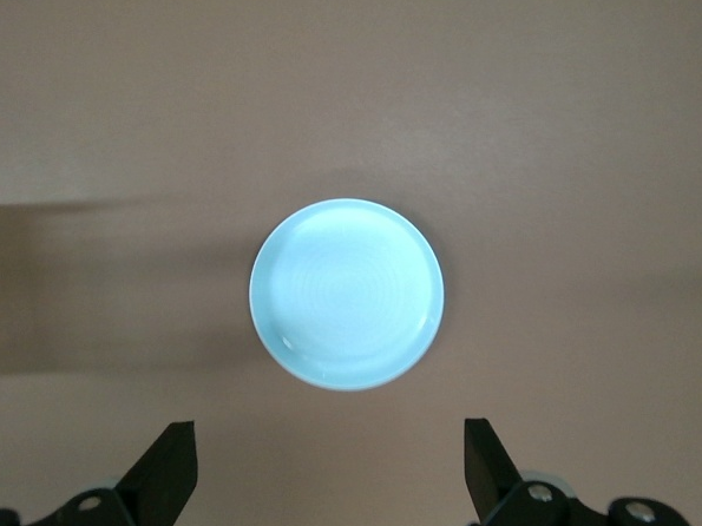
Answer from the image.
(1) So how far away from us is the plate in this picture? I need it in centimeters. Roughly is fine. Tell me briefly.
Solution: The distance from the camera to the plate is 45 centimeters.
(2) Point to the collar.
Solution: I can't tell, because I don't see any collar.
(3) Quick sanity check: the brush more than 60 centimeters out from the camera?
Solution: No brush in view, so I can't say.
